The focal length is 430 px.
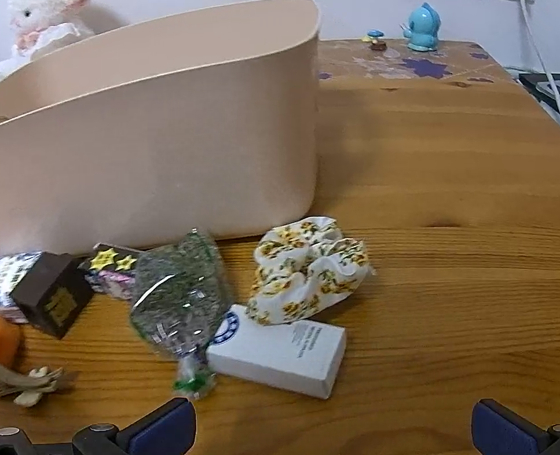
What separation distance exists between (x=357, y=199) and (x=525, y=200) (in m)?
0.121

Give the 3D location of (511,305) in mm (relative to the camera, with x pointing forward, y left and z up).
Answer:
(203, -122, -38)

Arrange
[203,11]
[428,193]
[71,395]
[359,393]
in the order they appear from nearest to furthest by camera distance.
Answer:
[359,393] < [71,395] < [428,193] < [203,11]

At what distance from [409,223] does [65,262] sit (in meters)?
0.213

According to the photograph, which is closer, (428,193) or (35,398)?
(35,398)

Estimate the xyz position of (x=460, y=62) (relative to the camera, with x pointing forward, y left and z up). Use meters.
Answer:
(0.517, -0.231, 0.232)

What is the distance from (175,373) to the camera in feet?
0.665

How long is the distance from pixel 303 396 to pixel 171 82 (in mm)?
157

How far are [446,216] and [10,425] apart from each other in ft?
0.969

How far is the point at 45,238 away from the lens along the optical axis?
261 millimetres

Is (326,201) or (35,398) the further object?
(326,201)

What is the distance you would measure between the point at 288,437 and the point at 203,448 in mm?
38

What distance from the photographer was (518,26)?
57.6 cm

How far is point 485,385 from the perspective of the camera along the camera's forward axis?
0.558 ft

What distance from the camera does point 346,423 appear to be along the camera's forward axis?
0.169 m

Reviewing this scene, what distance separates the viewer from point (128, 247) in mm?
265

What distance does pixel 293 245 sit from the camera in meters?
0.220

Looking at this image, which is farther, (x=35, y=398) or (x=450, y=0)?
(x=450, y=0)

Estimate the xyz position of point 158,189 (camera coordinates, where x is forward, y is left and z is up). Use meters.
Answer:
(0.234, 0.068, 0.023)

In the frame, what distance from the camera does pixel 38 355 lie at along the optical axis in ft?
0.739

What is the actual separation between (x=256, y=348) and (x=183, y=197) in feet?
0.318

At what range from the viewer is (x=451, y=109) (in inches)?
15.54

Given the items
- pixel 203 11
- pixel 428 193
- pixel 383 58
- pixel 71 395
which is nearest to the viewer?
pixel 71 395
